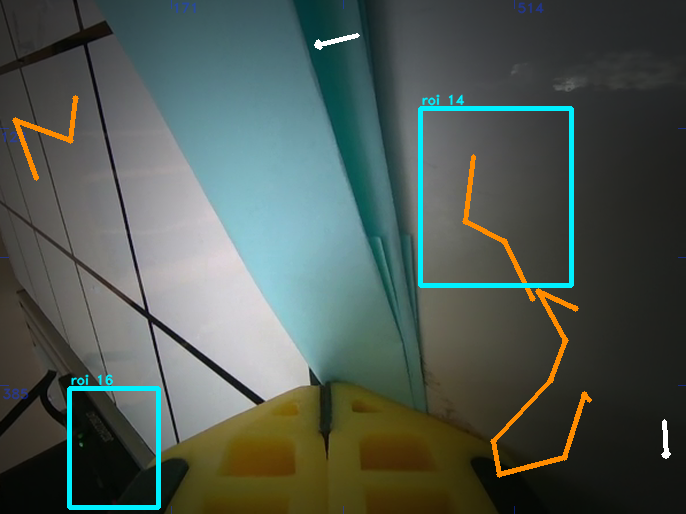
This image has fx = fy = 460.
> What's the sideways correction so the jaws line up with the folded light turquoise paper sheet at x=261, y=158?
1.2 cm to the left
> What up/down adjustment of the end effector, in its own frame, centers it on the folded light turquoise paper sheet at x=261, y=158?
5.0 cm up
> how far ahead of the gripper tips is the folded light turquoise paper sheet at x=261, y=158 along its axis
~0.9 cm
